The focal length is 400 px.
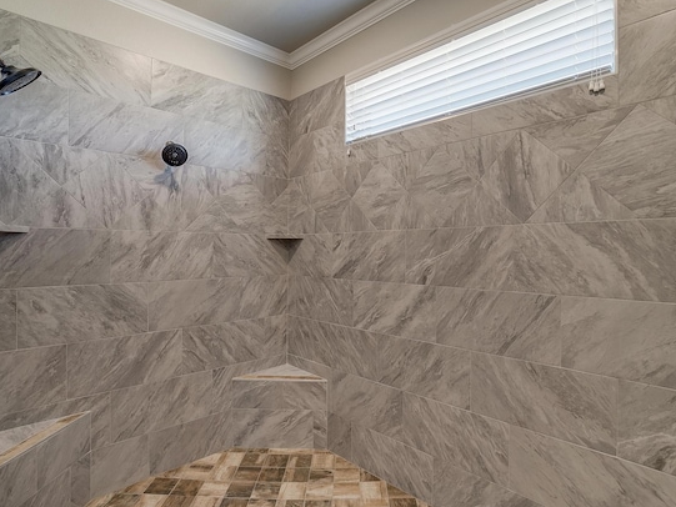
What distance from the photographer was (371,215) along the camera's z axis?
2.33 meters

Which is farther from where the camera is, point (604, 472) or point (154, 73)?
point (154, 73)

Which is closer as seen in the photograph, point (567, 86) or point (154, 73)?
point (567, 86)

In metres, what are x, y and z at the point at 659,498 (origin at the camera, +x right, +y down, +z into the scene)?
(1.07, 0.82, 1.32)

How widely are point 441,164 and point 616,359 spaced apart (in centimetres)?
110

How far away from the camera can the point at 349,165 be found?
2478 mm

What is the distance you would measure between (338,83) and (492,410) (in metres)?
2.08

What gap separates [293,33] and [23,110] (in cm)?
155

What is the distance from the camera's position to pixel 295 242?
113 inches

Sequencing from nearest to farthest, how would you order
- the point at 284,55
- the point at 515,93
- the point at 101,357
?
1. the point at 515,93
2. the point at 101,357
3. the point at 284,55

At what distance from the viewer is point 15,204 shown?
1.86 m

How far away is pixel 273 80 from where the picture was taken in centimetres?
285

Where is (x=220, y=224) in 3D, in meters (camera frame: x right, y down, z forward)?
(-0.75, -0.19, 2.57)

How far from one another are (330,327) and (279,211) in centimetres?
92

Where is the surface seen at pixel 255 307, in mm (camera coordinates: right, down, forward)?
(-557, 368, 2729)

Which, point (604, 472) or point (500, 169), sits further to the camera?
point (500, 169)

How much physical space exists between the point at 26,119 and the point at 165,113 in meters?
0.66

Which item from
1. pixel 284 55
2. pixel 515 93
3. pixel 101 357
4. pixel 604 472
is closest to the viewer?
pixel 604 472

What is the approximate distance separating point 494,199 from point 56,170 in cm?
207

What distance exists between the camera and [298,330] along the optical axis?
282cm

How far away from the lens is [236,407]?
2583 mm

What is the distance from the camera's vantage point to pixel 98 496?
205 cm

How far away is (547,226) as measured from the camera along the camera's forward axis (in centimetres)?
160
